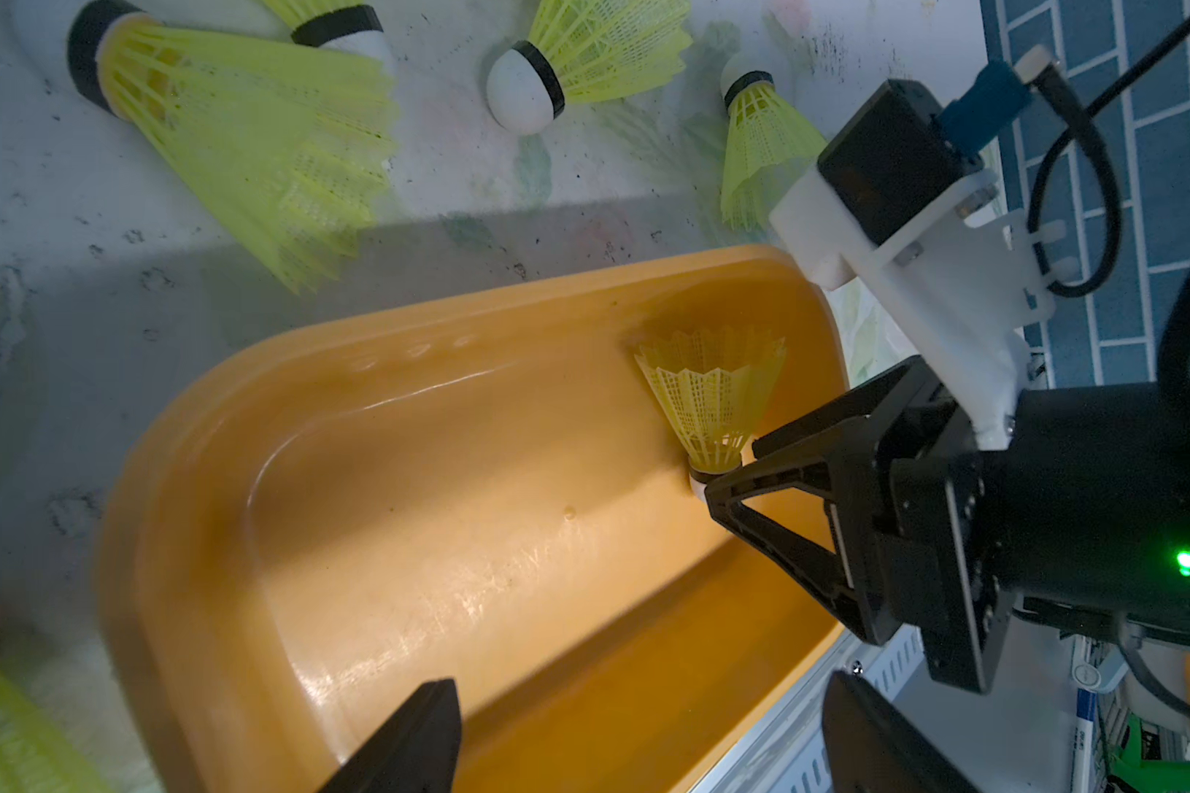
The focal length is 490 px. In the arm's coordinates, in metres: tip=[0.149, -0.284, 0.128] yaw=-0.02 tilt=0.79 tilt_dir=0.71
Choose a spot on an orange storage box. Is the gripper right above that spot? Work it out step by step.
Orange storage box: pixel (405, 502)
Going straight down, the gripper lands at: (462, 552)
Error right in the image ≈ -0.020 m
Error up in the image ≈ 0.020 m
Image right, in the arm's axes = (cos(yaw), sin(yaw)) = (cos(-0.02), sin(-0.02)) = (1.000, -0.020)
Image up, in the arm's axes = (-sin(yaw), cos(yaw)) = (0.020, 1.000)
Move = error right × image right + error up × image up = -0.020 × (1.000, -0.020) + 0.020 × (0.020, 1.000) = (-0.020, 0.020) m
Target = tip + move = (0.149, -0.284) + (-0.020, 0.020) = (0.129, -0.264) m
Length of the move = √((-0.020)² + 0.020²) = 0.028 m
Lined up (within 0.02 m)? 0.028 ≥ 0.02, so no
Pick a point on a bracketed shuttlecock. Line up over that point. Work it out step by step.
Bracketed shuttlecock: pixel (775, 141)
Going straight down, the gripper lands at: (462, 552)
Error right in the image ≈ 0.135 m
Error up in the image ≈ 0.172 m
Image right, in the arm's axes = (cos(yaw), sin(yaw)) = (cos(-0.02), sin(-0.02)) = (1.000, -0.020)
Image up, in the arm's axes = (-sin(yaw), cos(yaw)) = (0.020, 1.000)
Move = error right × image right + error up × image up = 0.135 × (1.000, -0.020) + 0.172 × (0.020, 1.000) = (0.138, 0.169) m
Target = tip + move = (0.149, -0.284) + (0.138, 0.169) = (0.287, -0.115) m
Length of the move = √(0.138² + 0.169²) = 0.218 m
Lined up to begin with (within 0.02 m)? 0.218 ≥ 0.02, so no
